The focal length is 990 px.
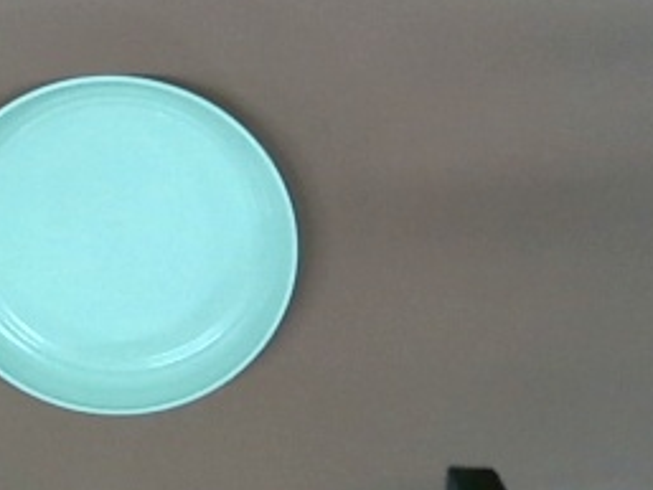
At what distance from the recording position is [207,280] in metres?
0.56

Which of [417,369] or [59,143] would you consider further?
[417,369]

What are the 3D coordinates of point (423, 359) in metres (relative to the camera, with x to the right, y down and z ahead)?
(0.055, 0.066, 0.600)

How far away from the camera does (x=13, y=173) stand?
1.721 ft

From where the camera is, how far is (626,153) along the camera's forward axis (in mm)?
563

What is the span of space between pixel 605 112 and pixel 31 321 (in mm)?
343

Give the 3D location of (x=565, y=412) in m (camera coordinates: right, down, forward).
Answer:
(0.142, 0.099, 0.624)

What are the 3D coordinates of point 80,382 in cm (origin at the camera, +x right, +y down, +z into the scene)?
(-14.3, 7.9, 56.8)

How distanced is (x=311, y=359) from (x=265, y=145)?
0.441 ft

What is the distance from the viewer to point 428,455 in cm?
62.7

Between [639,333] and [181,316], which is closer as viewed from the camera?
[181,316]

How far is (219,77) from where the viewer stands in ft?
1.71

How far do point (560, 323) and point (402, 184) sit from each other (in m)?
0.13

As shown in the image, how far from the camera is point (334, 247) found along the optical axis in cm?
56.7

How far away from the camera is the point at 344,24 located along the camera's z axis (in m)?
0.52

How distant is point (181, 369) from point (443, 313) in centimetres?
15.5

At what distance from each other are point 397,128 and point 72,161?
0.588ft

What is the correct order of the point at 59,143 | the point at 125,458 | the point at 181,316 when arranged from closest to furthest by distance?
the point at 59,143 < the point at 181,316 < the point at 125,458

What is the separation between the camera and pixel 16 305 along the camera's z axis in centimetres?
55.4

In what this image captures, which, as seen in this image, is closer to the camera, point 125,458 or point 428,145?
point 428,145

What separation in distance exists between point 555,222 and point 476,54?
110 millimetres

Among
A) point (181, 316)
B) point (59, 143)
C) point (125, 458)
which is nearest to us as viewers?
point (59, 143)

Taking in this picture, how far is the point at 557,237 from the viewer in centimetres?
57.9
